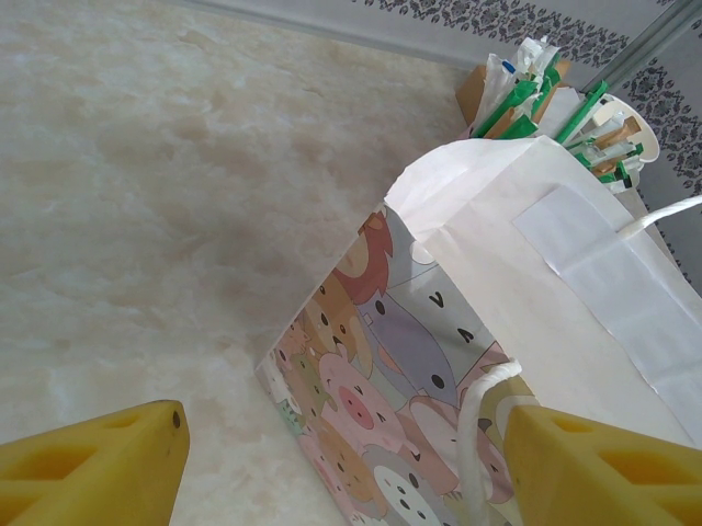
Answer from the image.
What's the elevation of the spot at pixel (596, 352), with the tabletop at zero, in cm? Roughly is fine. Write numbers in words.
twenty-one centimetres
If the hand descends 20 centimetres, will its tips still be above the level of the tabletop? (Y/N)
Y
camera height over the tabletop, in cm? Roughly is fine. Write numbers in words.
thirty-eight centimetres
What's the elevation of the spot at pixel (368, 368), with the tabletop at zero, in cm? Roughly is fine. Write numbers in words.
nineteen centimetres
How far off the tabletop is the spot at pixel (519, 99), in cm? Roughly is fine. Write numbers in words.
twenty-two centimetres
